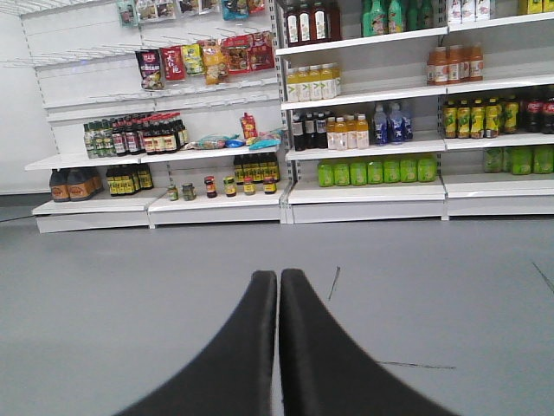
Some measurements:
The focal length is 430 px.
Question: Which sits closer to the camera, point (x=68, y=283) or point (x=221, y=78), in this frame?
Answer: point (x=68, y=283)

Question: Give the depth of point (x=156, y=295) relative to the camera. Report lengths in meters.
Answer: 1.94

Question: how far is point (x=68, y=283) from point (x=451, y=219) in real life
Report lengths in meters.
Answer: 2.01

